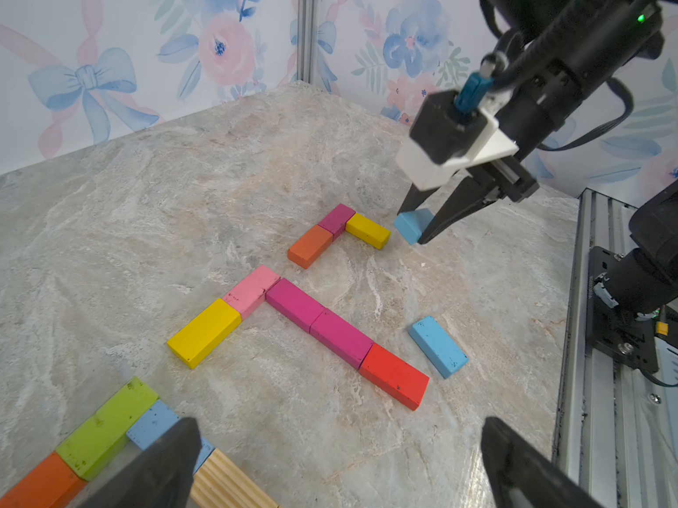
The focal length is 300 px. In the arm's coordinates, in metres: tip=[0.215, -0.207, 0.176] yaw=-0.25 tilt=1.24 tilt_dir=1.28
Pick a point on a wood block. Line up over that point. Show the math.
Wood block: pixel (47, 489)
Going straight down, the gripper lands at: (315, 506)
Gap right in the image: about -0.177 m
Gap up in the image: about 0.004 m
Image right, in the arm's axes = (cos(yaw), sin(yaw)) = (cos(-0.25), sin(-0.25)) = (0.969, -0.247)
Image up, in the arm's axes = (-sin(yaw), cos(yaw)) = (0.247, 0.969)
Move = gap right * image right + gap up * image up = -0.177 * (0.969, -0.247) + 0.004 * (0.247, 0.969) = (-0.171, 0.048) m
New position = tip + move = (0.215, -0.207) + (-0.171, 0.048) = (0.044, -0.159) m
Length of the move = sqrt((-0.171)^2 + 0.048^2) = 0.178 m
Lined up already (within 0.02 m)? 0.178 >= 0.02, so no
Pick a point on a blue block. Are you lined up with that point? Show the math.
Blue block: pixel (448, 358)
Going straight down, the gripper lands at: (315, 506)
Gap right in the image: about 0.127 m
Gap up in the image: about 0.110 m
Image right, in the arm's axes = (cos(yaw), sin(yaw)) = (cos(-0.25), sin(-0.25)) = (0.969, -0.247)
Image up, in the arm's axes = (-sin(yaw), cos(yaw)) = (0.247, 0.969)
Move = gap right * image right + gap up * image up = 0.127 * (0.969, -0.247) + 0.110 * (0.247, 0.969) = (0.150, 0.075) m
New position = tip + move = (0.215, -0.207) + (0.150, 0.075) = (0.365, -0.132) m
Length of the move = sqrt(0.150^2 + 0.075^2) = 0.168 m
Lined up (within 0.02 m)? 0.168 >= 0.02, so no
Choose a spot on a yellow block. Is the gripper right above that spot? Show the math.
Yellow block: pixel (211, 326)
Going straight down, the gripper lands at: (315, 506)
Gap right in the image: about -0.107 m
Gap up in the image: about 0.124 m
Image right, in the arm's axes = (cos(yaw), sin(yaw)) = (cos(-0.25), sin(-0.25)) = (0.969, -0.247)
Image up, in the arm's axes = (-sin(yaw), cos(yaw)) = (0.247, 0.969)
Move = gap right * image right + gap up * image up = -0.107 * (0.969, -0.247) + 0.124 * (0.247, 0.969) = (-0.073, 0.147) m
New position = tip + move = (0.215, -0.207) + (-0.073, 0.147) = (0.142, -0.060) m
Length of the move = sqrt((-0.073)^2 + 0.147^2) = 0.164 m
Lined up (within 0.02 m)? 0.164 >= 0.02, so no
